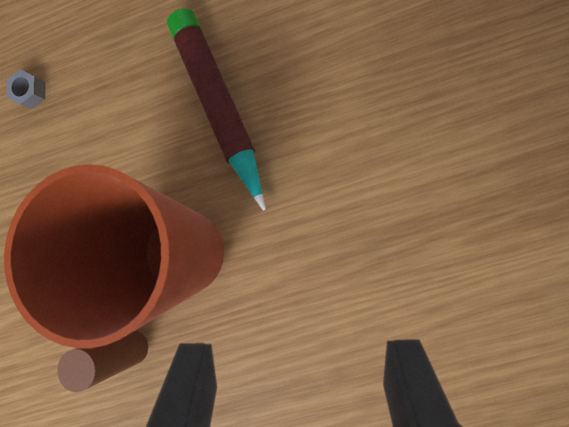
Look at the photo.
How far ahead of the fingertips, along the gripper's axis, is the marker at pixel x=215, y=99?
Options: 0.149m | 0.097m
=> 0.149m
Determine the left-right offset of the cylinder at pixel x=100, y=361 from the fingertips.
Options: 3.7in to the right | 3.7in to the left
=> 3.7in to the left
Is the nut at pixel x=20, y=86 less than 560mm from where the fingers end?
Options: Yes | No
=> Yes
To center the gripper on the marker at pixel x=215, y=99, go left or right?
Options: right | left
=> left
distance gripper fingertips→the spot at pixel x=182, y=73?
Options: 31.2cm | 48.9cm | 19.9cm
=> 19.9cm
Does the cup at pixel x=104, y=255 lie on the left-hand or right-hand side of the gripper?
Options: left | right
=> left
